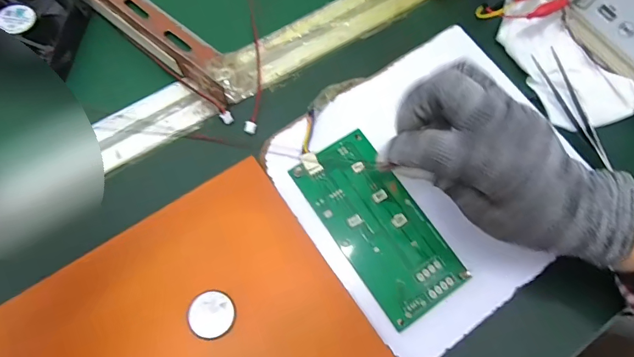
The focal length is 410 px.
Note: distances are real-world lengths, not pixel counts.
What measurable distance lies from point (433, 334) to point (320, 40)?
0.842ft

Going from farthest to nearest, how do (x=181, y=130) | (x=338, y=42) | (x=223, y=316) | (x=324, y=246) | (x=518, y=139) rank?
1. (x=338, y=42)
2. (x=181, y=130)
3. (x=324, y=246)
4. (x=223, y=316)
5. (x=518, y=139)

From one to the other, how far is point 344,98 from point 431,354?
19.6cm

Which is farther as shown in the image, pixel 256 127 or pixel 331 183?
pixel 256 127

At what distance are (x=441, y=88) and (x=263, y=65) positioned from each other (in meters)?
0.180

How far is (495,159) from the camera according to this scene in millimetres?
210

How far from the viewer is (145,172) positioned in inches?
12.53

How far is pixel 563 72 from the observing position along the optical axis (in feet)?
1.133

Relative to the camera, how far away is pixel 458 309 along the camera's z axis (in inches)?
10.92

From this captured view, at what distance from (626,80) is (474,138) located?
223 millimetres

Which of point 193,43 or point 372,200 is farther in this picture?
point 193,43

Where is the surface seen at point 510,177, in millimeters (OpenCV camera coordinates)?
(99, -1, 208)

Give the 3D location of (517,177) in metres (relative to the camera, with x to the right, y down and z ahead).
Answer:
(0.102, -0.001, 0.208)

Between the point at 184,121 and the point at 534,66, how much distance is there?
0.300 meters

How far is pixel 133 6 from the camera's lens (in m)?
0.365

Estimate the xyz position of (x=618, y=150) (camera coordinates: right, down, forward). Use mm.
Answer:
(265, -24, 359)

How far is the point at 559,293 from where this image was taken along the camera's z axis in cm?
33.7

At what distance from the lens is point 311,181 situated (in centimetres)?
29.9

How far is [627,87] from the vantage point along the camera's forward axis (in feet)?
1.116

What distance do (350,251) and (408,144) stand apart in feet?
0.307

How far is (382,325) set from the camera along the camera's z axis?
0.271 m

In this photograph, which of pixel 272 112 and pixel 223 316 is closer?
pixel 223 316

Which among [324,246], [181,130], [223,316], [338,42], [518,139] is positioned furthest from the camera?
[338,42]
